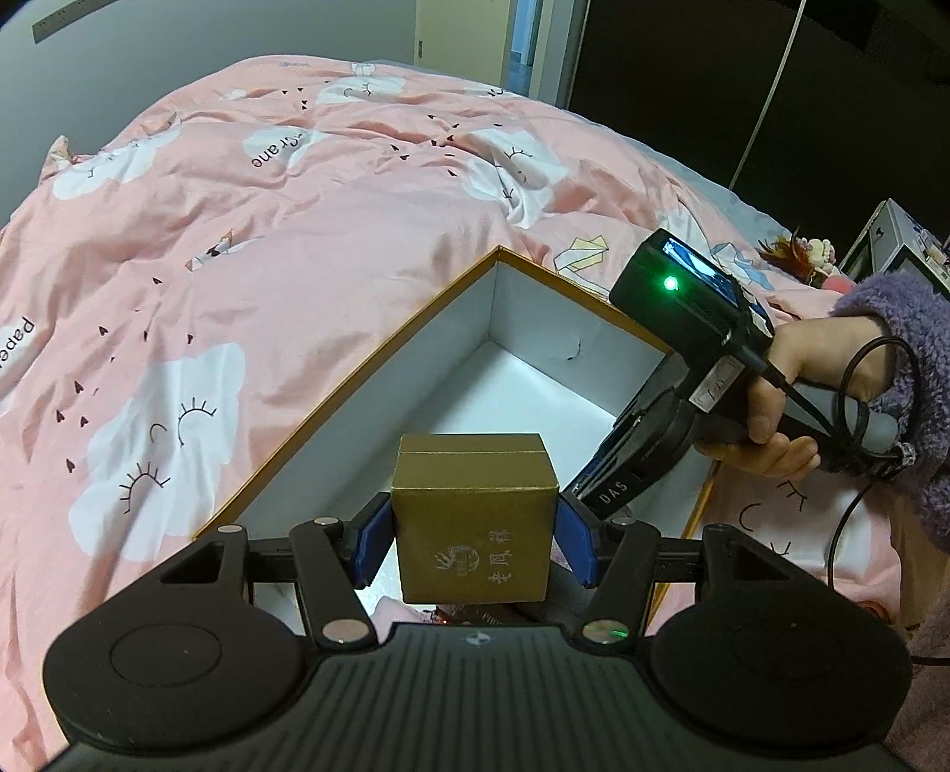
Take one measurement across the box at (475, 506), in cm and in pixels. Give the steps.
Actual size ≈ 5.9 cm
Edge pixels: (475, 434), (475, 603)
Size in pixels = 603 - 434 = 169 px
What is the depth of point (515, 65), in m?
1.78
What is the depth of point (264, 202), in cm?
52.6
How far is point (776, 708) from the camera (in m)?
0.04
